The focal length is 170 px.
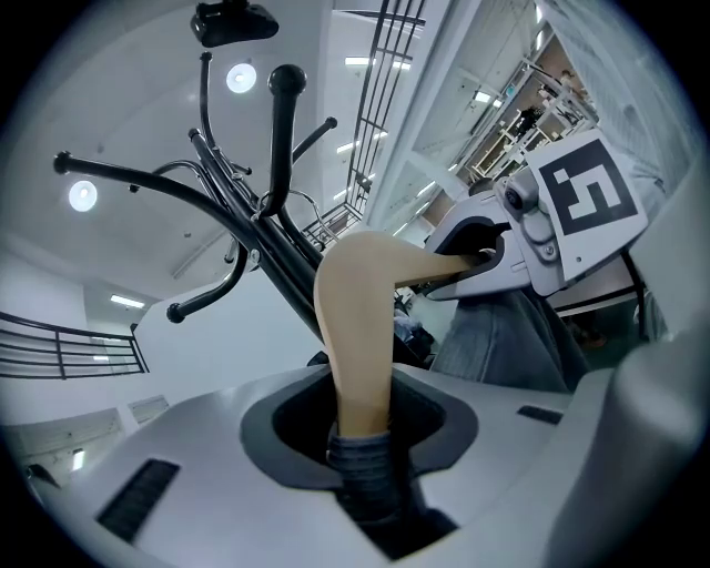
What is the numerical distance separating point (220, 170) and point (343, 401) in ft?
0.848

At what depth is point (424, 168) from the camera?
2519mm

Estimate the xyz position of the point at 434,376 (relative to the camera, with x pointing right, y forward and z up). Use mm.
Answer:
(37, 69, -44)

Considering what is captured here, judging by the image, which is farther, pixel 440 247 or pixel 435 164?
pixel 435 164

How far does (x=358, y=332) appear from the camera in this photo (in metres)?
0.091

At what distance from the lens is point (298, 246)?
13.6 cm

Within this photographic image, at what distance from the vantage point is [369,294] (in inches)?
3.84

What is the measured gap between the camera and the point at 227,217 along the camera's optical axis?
13.2cm

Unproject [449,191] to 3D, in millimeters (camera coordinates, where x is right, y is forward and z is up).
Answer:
(1596, 2417, 1574)

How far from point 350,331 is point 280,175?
0.117 meters

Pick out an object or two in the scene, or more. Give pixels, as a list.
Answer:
- grey garment (499, 344)
- wooden hanger (353, 322)

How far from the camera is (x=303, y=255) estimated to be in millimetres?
135

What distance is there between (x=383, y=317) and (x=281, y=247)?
9.9 centimetres

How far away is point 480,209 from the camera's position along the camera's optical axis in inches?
4.82

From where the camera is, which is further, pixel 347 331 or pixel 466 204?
pixel 466 204

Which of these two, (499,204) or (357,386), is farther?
(499,204)

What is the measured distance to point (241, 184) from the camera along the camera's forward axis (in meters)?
0.144

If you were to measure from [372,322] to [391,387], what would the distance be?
3.7cm
